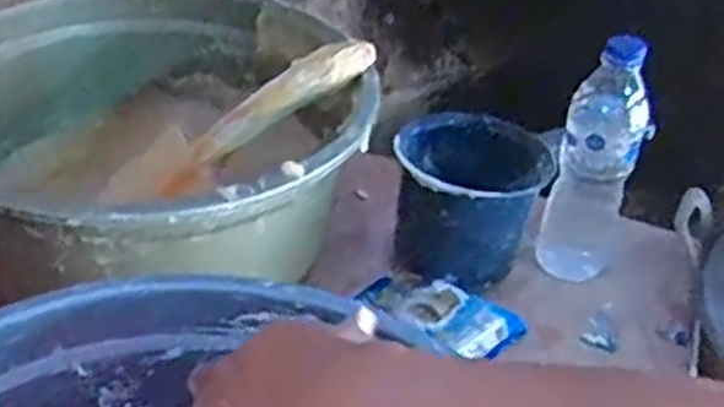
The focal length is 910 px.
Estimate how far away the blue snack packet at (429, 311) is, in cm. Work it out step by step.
Endpoints: (374, 281), (510, 345)
True size: about 13.4 cm
Size in the image = sqrt((510 - 374)^2 + (345 - 281)^2) = 150 px
Depth = focal length * true size / size in the image = 910 * 13.4 / 150 = 81.3 cm
